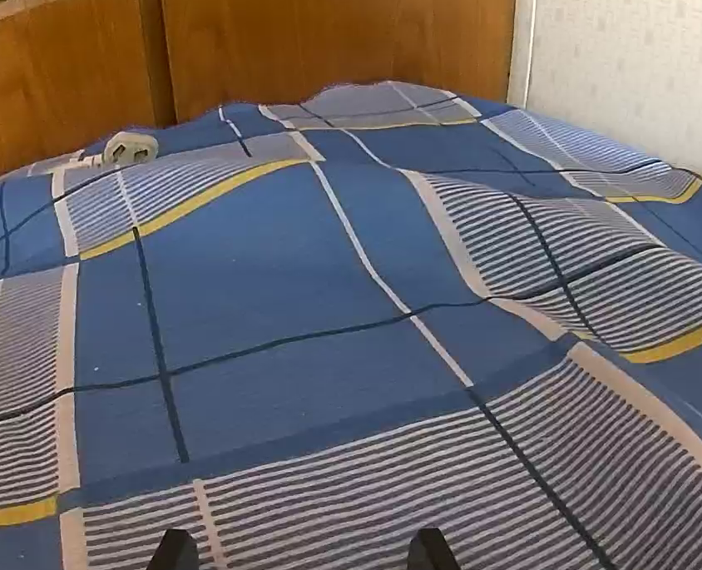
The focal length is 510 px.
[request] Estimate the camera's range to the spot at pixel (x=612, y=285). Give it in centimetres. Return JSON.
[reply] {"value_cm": 21.3}
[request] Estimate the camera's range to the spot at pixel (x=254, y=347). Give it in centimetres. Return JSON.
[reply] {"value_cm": 18.5}
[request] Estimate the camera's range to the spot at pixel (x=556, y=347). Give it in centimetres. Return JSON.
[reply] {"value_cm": 17.6}
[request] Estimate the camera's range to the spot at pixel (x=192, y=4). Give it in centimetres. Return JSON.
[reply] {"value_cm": 40.8}
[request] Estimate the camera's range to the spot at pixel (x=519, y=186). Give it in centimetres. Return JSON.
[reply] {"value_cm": 33.6}
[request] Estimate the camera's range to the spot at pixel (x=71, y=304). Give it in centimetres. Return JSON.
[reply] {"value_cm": 20.6}
